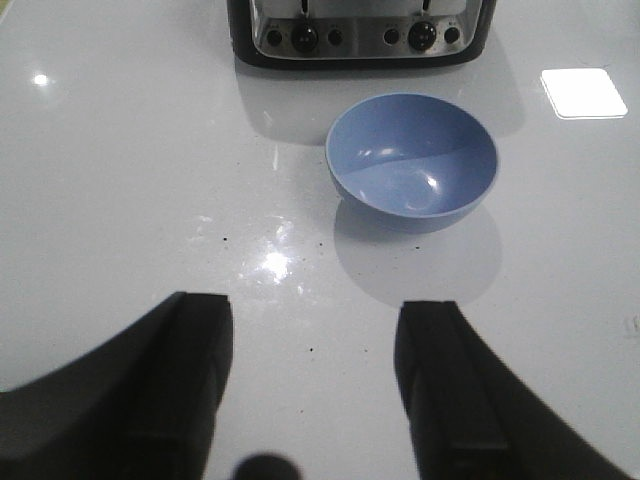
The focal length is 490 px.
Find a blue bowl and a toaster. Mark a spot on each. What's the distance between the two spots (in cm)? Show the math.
Blue bowl: pixel (412, 160), depth ≈ 44.5 cm
Toaster: pixel (276, 34), depth ≈ 48.5 cm
Gap across the image ≈ 18.0 cm
Depth gap = 48.5 - 44.5 = 4.0 cm
Distance = √(gap across the image² + depth gap²) = √(18.0² + 4.0²) = 18.4 cm
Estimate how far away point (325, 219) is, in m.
0.414
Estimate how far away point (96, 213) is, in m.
0.417
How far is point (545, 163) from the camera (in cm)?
45.3
